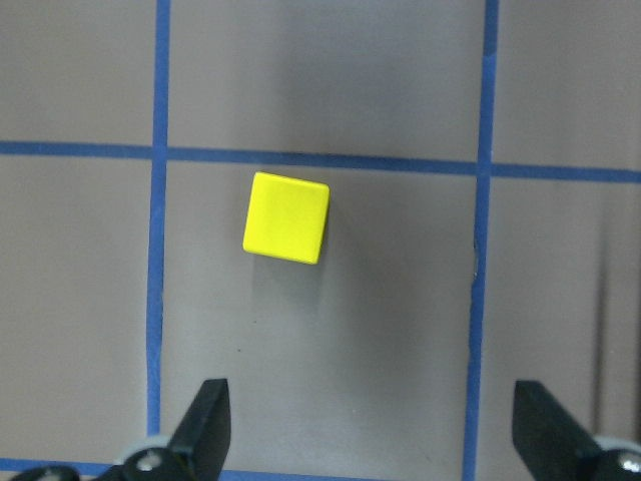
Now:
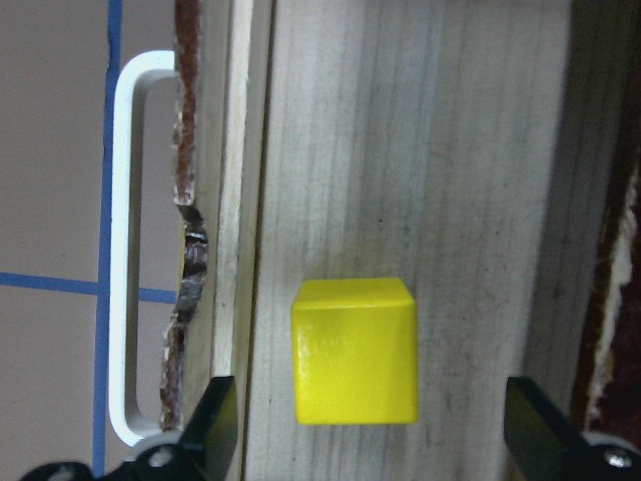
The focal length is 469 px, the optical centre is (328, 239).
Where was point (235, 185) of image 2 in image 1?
out of view
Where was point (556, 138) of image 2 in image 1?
out of view
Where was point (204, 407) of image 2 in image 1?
on the gripper
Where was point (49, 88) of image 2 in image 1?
[416, 297]
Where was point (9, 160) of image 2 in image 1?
[374, 364]
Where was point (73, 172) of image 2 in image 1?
[436, 373]
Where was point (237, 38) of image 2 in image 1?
out of view
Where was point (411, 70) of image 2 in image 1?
out of view
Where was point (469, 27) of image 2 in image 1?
out of view
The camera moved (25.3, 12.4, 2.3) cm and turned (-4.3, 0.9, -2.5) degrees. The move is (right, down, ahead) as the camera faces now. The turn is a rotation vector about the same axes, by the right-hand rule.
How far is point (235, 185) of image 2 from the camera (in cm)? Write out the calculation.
Same point in image 1: out of view, so can't triangulate
Estimated depth ≈ 17.6 cm
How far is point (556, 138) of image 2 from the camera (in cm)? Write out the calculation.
Same point in image 1: out of view, so can't triangulate
Estimated depth ≈ 20.2 cm
